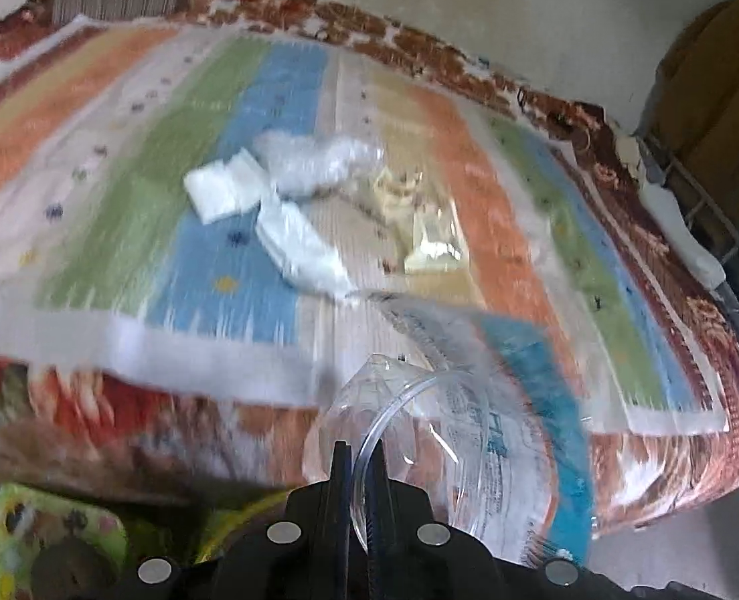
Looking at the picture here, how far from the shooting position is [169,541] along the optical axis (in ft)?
1.756

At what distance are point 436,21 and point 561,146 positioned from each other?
53.6 centimetres

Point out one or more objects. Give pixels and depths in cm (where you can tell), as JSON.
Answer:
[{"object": "bed", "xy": [217, 409], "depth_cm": 26.2}, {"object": "clear cup", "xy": [390, 440]}]

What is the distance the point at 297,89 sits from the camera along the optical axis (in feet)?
2.088

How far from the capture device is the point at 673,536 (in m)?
1.022

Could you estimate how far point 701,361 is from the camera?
0.567 meters

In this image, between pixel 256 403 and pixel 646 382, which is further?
pixel 646 382

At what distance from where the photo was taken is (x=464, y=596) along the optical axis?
5.5 centimetres

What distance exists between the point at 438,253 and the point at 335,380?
0.174m

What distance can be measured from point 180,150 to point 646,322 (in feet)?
2.367

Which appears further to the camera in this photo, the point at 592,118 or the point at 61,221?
the point at 592,118

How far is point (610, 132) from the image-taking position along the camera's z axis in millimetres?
1154

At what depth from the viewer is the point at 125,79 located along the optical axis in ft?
1.666

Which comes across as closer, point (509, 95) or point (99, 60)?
point (99, 60)

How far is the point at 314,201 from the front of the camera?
1.442ft

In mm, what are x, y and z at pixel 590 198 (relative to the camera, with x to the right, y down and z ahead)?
(526, -259, 869)

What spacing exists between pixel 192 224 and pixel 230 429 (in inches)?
7.74

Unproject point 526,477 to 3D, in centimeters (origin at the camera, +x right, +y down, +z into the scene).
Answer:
(7.1, 7.7, 16.2)
